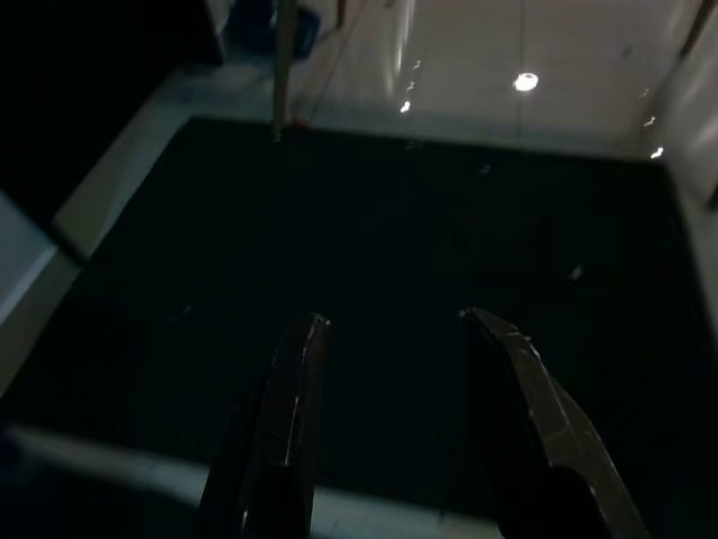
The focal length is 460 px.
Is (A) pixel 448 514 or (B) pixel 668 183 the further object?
(B) pixel 668 183

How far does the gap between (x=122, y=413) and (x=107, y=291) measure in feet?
0.909

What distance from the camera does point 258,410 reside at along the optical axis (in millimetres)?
74

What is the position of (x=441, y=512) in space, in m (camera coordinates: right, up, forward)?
(0.122, -0.397, 0.743)

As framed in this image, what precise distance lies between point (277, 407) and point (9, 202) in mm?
1012

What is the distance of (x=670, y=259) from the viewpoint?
98.2cm

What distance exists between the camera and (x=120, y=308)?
0.962m

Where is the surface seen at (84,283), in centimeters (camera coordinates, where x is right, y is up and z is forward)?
(-61.1, -3.6, 99.8)

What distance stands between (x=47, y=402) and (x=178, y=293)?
306 mm

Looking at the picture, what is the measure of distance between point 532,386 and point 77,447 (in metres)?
0.977

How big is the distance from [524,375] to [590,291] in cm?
96.7

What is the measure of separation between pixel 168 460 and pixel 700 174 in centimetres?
133.5

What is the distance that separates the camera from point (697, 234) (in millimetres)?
1019

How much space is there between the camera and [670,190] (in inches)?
43.20

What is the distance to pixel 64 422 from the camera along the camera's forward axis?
847 millimetres

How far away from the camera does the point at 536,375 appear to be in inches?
3.12

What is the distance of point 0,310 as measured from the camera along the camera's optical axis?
0.863 m

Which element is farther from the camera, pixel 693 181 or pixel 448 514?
pixel 693 181

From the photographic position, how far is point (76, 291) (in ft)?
3.239

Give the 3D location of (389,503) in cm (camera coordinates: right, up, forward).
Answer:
(4.0, -38.8, 75.4)
